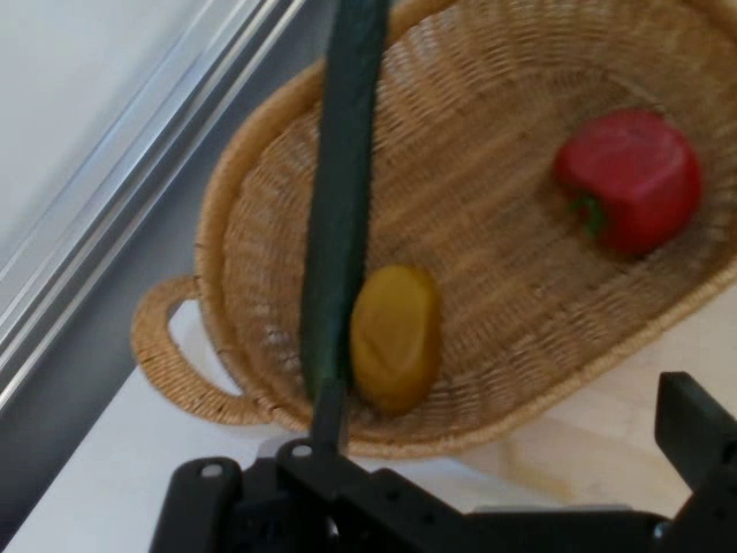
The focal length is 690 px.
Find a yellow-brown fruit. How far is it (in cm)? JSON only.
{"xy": [394, 336], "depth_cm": 40.0}
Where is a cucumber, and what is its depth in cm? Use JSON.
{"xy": [340, 196], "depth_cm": 43.2}
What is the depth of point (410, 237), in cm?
48.2
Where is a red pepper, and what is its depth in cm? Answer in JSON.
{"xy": [632, 177], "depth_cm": 38.1}
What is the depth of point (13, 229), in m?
0.59
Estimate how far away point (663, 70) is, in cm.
45.0
